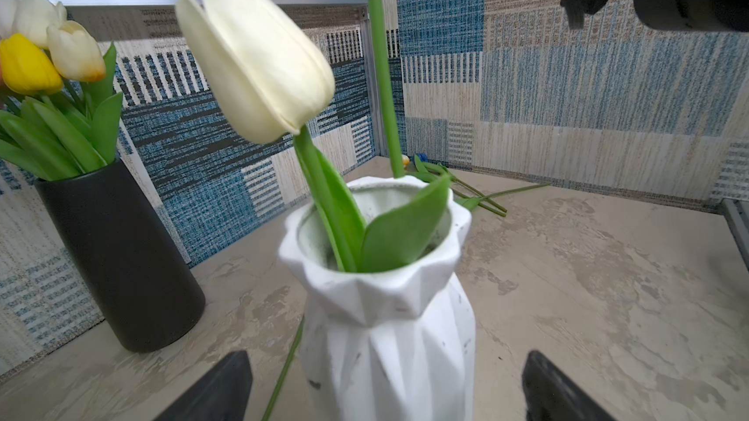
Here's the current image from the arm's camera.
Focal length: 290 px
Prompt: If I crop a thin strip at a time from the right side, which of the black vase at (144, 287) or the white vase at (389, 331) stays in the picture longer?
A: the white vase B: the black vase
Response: B

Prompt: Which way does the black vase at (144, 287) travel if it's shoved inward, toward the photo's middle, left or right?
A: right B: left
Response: A

